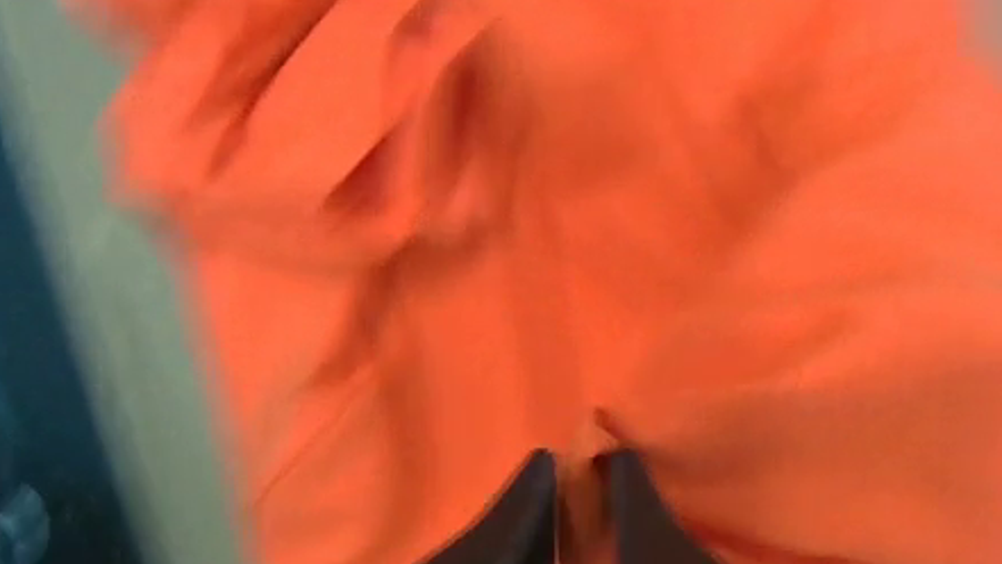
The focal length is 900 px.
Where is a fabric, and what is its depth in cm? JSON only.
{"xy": [573, 130], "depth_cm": 23.1}
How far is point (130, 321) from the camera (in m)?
0.283
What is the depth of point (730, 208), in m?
0.232
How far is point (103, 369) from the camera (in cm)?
28.7
